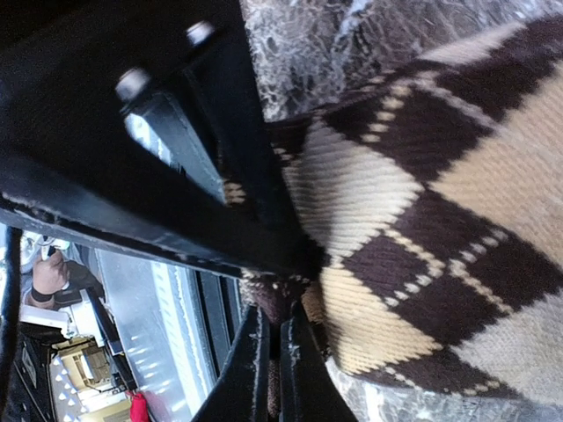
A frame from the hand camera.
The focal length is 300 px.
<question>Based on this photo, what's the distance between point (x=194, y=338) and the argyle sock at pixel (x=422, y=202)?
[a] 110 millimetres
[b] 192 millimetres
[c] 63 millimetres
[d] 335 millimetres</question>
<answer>[b]</answer>
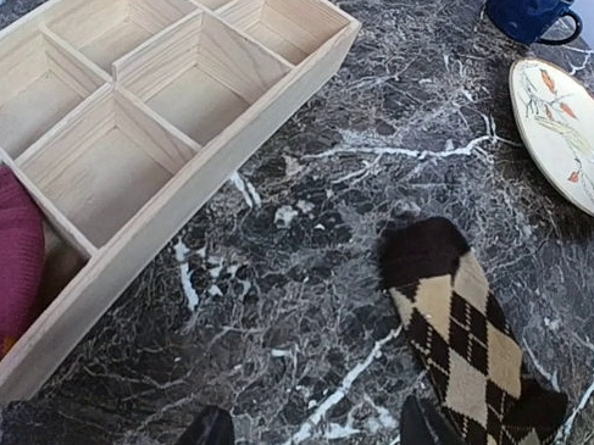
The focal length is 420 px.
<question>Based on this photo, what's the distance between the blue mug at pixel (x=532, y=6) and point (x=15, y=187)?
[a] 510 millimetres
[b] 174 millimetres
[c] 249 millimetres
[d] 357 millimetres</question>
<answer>[a]</answer>
